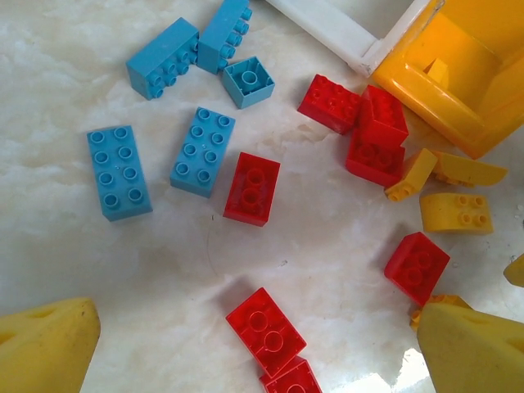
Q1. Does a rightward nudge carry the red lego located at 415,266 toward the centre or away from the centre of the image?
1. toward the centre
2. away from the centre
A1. 2

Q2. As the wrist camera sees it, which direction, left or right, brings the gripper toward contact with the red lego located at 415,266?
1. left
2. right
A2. 2

